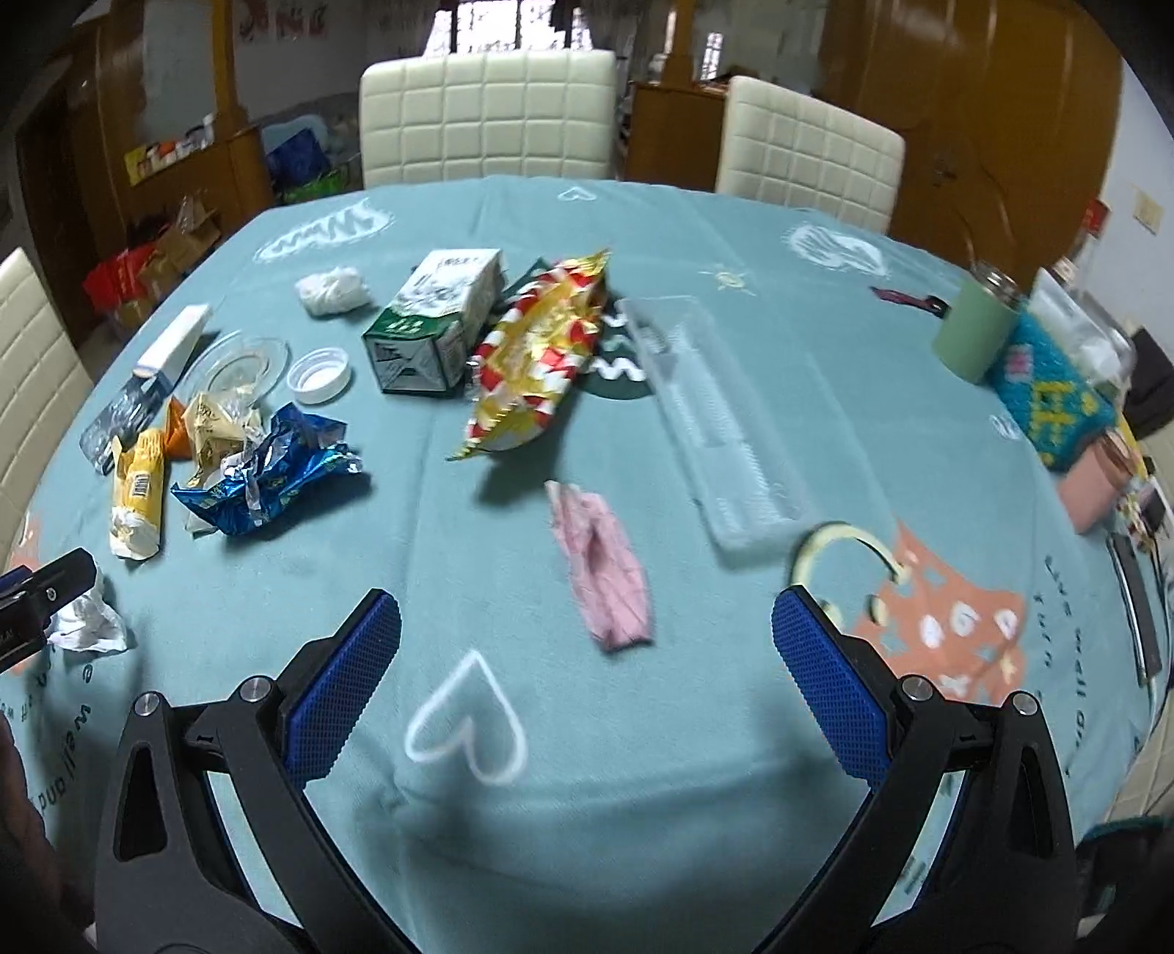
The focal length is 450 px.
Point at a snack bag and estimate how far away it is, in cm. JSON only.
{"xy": [532, 356], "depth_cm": 24.0}
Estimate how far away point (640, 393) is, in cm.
24.5
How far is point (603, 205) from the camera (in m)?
0.442
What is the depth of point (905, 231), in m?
1.196
